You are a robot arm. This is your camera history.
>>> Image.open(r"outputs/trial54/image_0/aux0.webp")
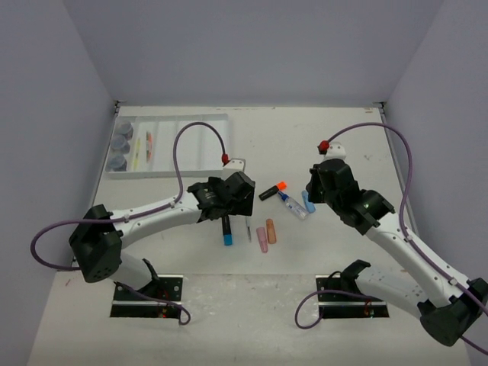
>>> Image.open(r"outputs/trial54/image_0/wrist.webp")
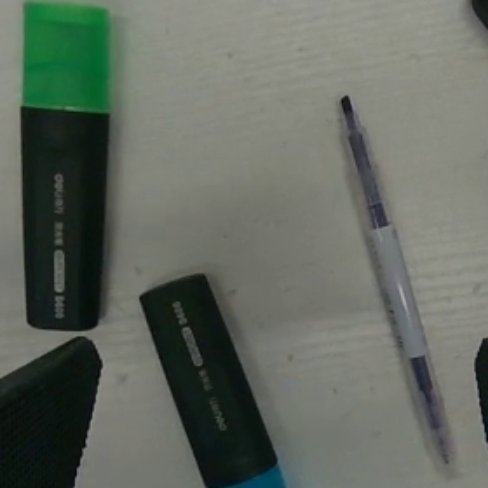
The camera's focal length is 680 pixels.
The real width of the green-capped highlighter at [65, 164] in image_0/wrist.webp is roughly 1.0 inches.
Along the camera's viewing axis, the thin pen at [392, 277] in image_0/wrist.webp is 9.5 inches out.
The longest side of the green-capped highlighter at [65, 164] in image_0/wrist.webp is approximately 4.1 inches.
